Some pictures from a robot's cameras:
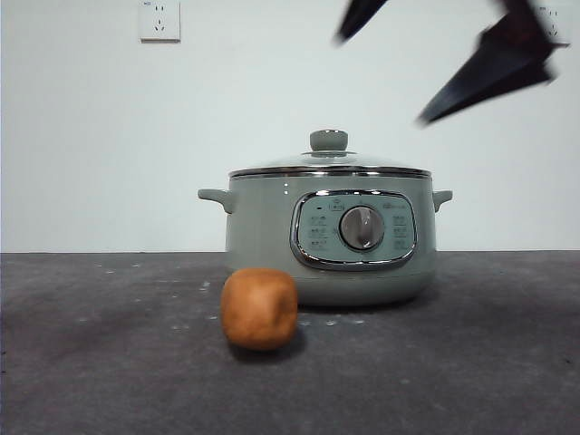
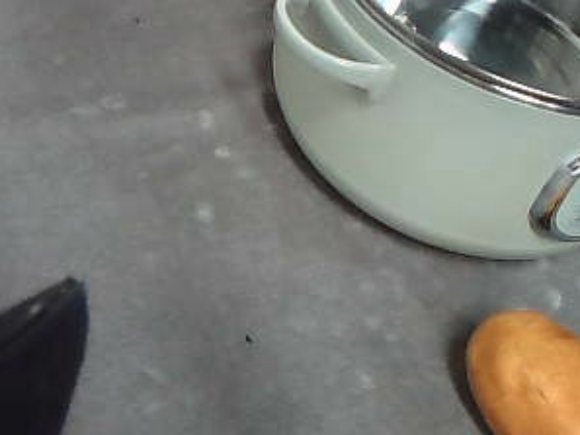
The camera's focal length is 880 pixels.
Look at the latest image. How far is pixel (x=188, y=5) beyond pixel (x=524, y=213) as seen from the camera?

Compared with pixel (x=524, y=213), pixel (x=188, y=5) is farther from the lens by 15.4 centimetres.

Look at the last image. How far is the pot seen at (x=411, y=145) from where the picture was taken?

The camera sees the pot seen at (x=411, y=145) at a depth of 43.3 centimetres.

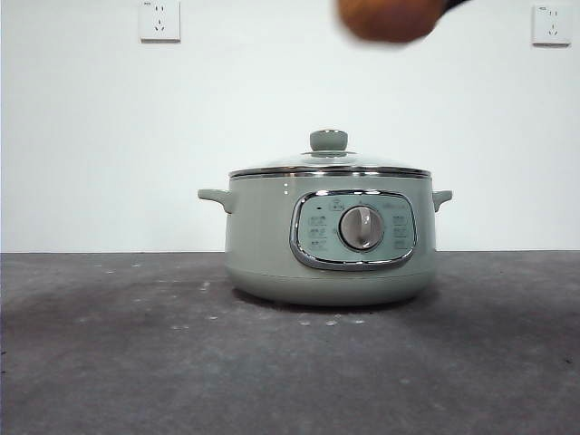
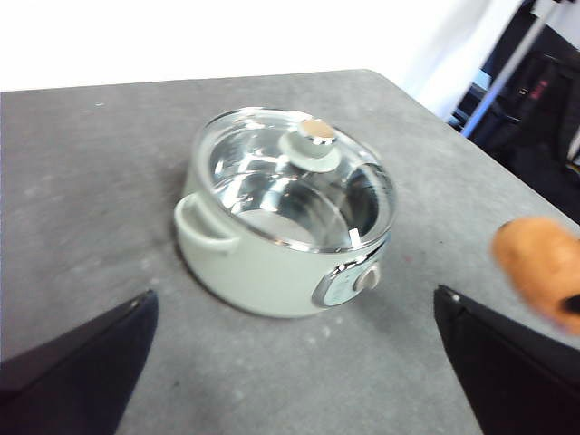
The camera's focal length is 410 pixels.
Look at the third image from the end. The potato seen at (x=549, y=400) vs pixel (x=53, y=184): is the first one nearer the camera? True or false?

True.

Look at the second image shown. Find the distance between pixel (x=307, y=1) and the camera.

Pixel (x=307, y=1) lies at roughly 43.7 centimetres from the camera.

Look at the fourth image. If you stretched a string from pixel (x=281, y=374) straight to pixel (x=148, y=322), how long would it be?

The actual distance between pixel (x=281, y=374) and pixel (x=148, y=322) is close to 34.3 centimetres.

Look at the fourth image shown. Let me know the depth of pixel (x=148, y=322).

Pixel (x=148, y=322) lies at roughly 12.1 centimetres from the camera.

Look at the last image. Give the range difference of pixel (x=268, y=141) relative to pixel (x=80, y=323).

The front-to-back separation from pixel (x=80, y=323) back to pixel (x=268, y=141) is 11.0 centimetres.

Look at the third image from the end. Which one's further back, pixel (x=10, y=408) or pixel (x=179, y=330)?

Between pixel (x=10, y=408) and pixel (x=179, y=330), the greater distance from the camera belongs to pixel (x=179, y=330).

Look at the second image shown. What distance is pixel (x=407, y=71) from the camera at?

From the lens, pixel (x=407, y=71) is about 40.7 centimetres away.

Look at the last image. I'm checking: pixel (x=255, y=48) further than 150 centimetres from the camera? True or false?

False.

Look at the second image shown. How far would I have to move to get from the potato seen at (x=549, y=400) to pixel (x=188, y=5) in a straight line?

Straight-line distance, the potato seen at (x=549, y=400) to pixel (x=188, y=5): 35.1 centimetres.

